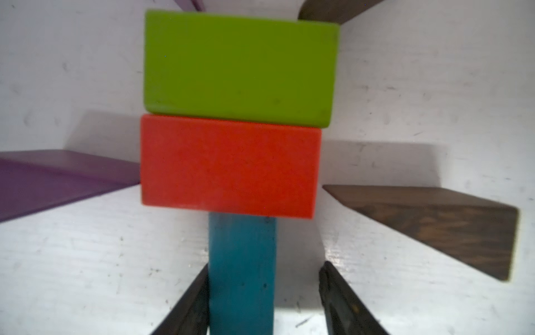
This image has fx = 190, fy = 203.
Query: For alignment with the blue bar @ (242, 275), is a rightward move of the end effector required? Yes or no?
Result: no
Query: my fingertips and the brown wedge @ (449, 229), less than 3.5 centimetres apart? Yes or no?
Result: no
